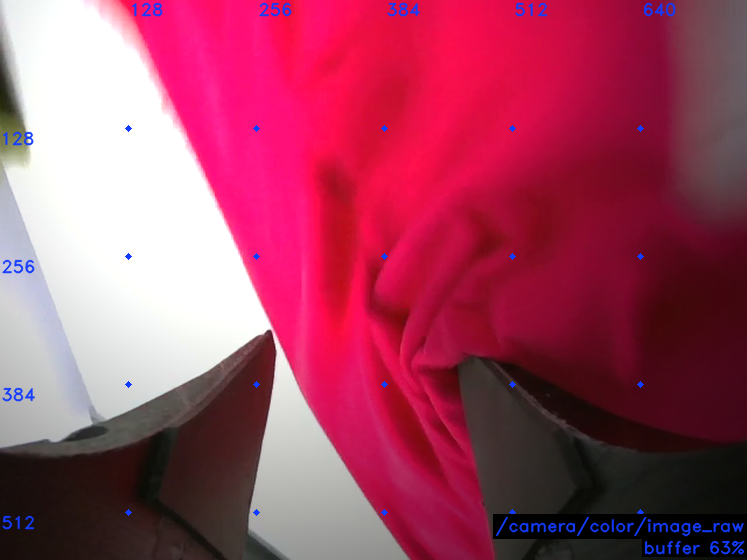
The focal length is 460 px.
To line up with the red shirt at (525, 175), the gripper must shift right.
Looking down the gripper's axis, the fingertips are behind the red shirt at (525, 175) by 1.1 cm.
